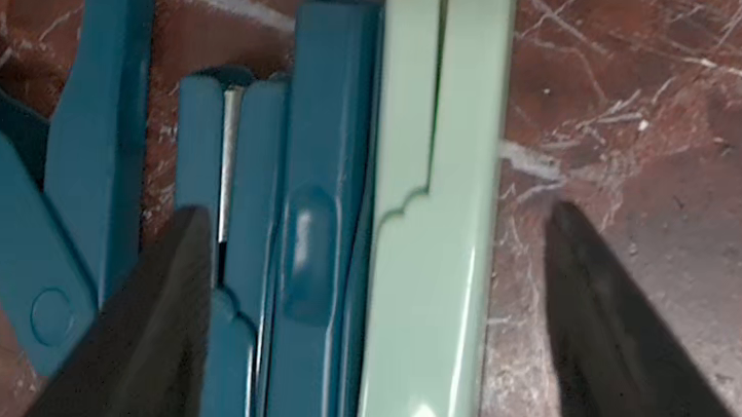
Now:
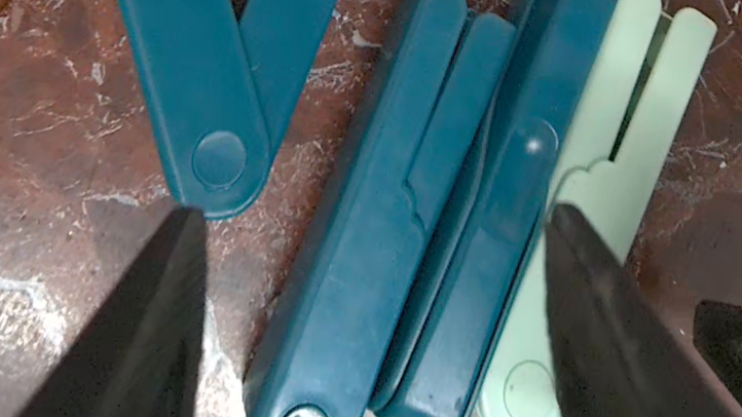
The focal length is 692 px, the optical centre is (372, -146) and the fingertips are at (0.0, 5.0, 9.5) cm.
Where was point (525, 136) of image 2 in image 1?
[296, 210]
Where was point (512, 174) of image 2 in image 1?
[293, 253]
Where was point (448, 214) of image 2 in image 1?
[271, 305]
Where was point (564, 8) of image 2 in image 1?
[301, 56]
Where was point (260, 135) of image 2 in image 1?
[78, 282]
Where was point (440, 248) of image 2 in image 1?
[264, 345]
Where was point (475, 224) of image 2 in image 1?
[279, 313]
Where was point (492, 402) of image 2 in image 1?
out of view
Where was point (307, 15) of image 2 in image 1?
[97, 156]
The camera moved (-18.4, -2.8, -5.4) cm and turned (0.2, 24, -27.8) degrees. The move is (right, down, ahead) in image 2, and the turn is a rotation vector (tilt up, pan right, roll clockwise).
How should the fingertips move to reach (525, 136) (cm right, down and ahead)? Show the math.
Same point in image 1: (296, 210)
Lens distortion: small
Corrected for the turn = (296, 210) rotated by (-0.2, -24, 27.8) degrees = (-229, 117)
Disparity in x = -229 - 525 = -754 px
Pixels from centre = -229 - 372 = -601 px
Depth = (focal length × move right - pixels from centre × move ahead) / disparity = (692 × (-18.4) - (-601) × (-5.4)) / (-754) = (-12732.8 - 3245.4) / (-754) = -15978.2 / (-754) = 21.2 cm
Right of the camera ≈ 4.7 cm
Down from the camera ≈ 8.1 cm
From the fingertips = (right, down, depth) - fingertips = (4.7, 8.1, 21.2) - (0.0, 5.0, 9.5) = (4.7, 3.1, 11.7) cm
Would the fingertips close on that exact spot? no
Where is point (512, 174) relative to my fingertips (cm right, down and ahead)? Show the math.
Same point in image 1: (293, 253)
Lens distortion: small
Corrected for the turn = (293, 253) rotated by (-0.2, -24, 27.8) degrees = (-262, 164)
Disparity in x = -262 - 512 = -774 px
Pixels from centre = -262 - 372 = -634 px
Depth = (focal length × move right - pixels from centre × move ahead) / disparity = (692 × (-18.4) - (-634) × (-5.4)) / (-774) = (-12732.8 - 3423.6) / (-774) = -16156.4 / (-774) = 20.9 cm
Right of the camera ≈ 4.2 cm
Down from the camera ≈ 9.0 cm
From the fingertips = (right, down, depth) - fingertips = (4.2, 9.0, 20.9) - (0.0, 5.0, 9.5) = (4.2, 4.0, 11.4) cm
Would the fingertips close on that exact spot? no
